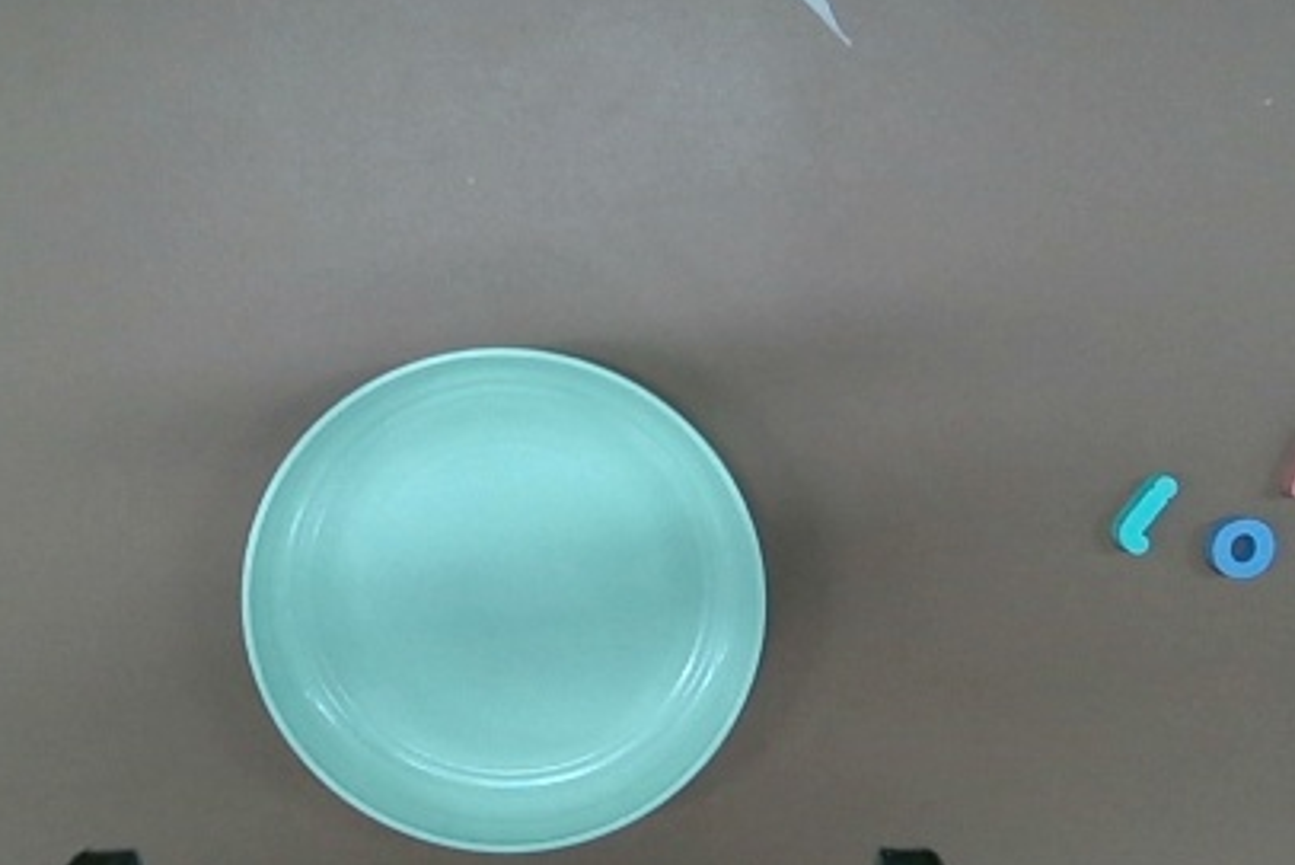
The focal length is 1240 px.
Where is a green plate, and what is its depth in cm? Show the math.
Pixel: (505, 572)
Edges: (244, 600), (763, 600)
Size in the image = 763 - 244 = 519 px
Physical size: about 19.8 cm
Distance = focal length * physical size / size in the image = 1240 * 19.8 / 519 = 47.3 cm
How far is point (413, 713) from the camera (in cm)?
49.4
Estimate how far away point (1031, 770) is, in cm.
50.5
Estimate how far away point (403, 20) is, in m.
0.458
